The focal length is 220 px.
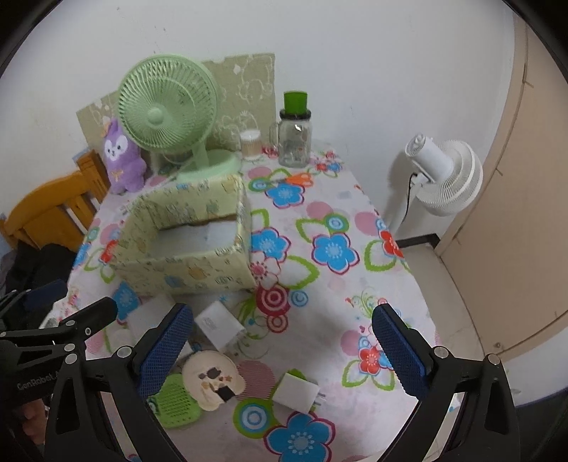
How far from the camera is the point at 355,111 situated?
1.831 feet

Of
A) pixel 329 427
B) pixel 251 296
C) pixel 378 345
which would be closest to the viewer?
pixel 329 427

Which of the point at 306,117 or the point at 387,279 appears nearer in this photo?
the point at 387,279

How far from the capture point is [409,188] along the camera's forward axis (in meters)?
0.628

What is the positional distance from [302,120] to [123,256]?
0.433m

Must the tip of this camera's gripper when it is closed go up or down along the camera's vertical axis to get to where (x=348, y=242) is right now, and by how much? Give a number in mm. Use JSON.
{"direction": "up", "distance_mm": 38}

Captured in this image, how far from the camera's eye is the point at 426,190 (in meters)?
0.606

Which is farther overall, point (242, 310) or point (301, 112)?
point (301, 112)

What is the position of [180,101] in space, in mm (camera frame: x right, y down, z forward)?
(-170, -236, 280)

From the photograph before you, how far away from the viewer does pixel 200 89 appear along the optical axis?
27.9 centimetres

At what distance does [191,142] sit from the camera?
376 mm

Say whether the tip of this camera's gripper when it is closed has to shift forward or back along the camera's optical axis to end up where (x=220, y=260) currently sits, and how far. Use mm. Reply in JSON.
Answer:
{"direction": "forward", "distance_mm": 118}

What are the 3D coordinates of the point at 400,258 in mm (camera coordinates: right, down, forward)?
(211, 27, 349)

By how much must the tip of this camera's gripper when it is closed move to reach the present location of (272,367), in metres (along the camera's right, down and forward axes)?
(-0.014, 0.123, 0.120)

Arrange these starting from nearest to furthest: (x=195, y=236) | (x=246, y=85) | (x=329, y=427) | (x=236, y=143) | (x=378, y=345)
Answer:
(x=329, y=427) < (x=378, y=345) < (x=195, y=236) < (x=246, y=85) < (x=236, y=143)

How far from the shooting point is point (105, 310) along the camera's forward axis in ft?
0.366

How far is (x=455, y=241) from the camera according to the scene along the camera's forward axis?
3.379 feet

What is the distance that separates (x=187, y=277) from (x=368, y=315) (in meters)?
0.259

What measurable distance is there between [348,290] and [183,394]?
0.916 ft

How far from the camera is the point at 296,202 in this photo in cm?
44.0

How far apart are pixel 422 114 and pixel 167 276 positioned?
2.910 feet

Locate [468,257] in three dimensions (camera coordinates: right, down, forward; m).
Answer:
(1.103, 0.086, 0.941)

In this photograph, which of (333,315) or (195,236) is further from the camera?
(195,236)

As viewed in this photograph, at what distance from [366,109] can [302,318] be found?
630mm

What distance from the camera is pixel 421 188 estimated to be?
0.624 m

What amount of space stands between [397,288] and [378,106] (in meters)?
0.570

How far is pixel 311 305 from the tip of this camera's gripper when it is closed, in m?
0.186
